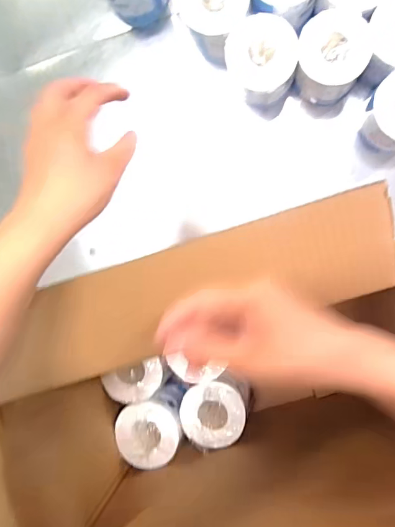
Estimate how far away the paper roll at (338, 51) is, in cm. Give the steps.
Opposite edges: (332, 8), (332, 105)
Physical size ≈ 14.1 cm
Size in the image = 105 - 8 = 97 px
Focal length ≈ 400 px
Distance from the camera = focal length · physical size / size in the image = 400 · 14.1 / 97 = 58.1 cm
